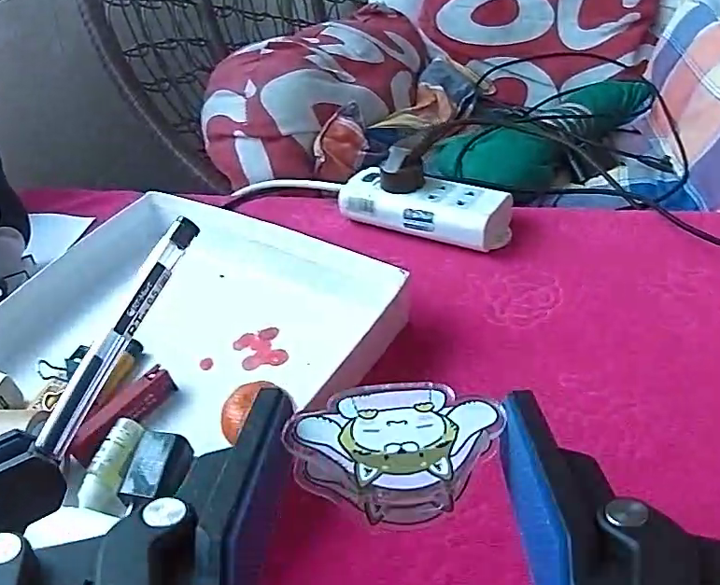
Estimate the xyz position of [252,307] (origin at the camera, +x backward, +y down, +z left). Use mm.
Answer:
(-390, 11, 73)

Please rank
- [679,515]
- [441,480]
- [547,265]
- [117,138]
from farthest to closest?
[117,138] → [547,265] → [679,515] → [441,480]

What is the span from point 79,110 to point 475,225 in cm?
59.9

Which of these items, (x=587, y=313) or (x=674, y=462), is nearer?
(x=674, y=462)

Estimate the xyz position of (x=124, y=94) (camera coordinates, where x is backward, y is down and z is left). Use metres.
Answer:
(-0.524, -0.196, 0.241)

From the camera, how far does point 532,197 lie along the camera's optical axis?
19.47 inches

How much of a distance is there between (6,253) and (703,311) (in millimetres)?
545

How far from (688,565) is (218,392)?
30.1cm

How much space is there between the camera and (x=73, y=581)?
6.9 centimetres

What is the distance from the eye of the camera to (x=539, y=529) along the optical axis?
85 millimetres

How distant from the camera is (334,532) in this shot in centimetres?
25.8

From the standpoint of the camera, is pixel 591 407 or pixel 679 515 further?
pixel 591 407

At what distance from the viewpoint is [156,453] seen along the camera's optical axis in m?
0.28

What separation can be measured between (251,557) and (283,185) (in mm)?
439

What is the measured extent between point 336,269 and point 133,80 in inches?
13.05

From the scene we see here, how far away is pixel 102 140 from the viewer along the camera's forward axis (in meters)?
0.75

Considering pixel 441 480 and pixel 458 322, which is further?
pixel 458 322

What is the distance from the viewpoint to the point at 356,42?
0.63 m

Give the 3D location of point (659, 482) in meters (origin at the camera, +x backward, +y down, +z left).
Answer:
(-0.240, 0.095, -0.143)

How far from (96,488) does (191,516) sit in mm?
231

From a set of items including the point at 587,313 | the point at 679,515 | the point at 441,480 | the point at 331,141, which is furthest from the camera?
the point at 331,141

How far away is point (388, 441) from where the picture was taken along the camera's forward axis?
4.41 inches

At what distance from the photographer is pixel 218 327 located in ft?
1.24
